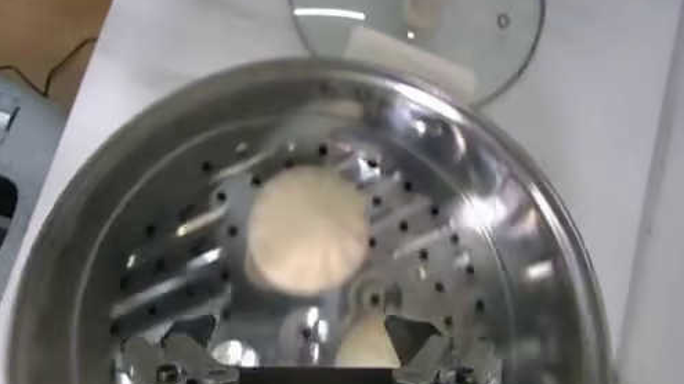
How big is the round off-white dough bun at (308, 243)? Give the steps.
Actual span ≈ 7.7 cm
Opposite edges: (308, 166), (308, 296)
Span in pixels = 296 − 166 = 130 px
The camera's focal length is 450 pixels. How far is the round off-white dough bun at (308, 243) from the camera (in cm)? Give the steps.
Distance from the camera = focal length × actual span ÷ span in pixels = 450 × 7.7 ÷ 130 = 26.7 cm
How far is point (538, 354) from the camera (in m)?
0.263
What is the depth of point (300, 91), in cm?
26.0
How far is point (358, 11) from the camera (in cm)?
47.2
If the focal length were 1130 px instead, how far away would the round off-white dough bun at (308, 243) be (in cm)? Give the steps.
Distance from the camera = focal length × actual span ÷ span in pixels = 1130 × 7.7 ÷ 130 = 66.9 cm
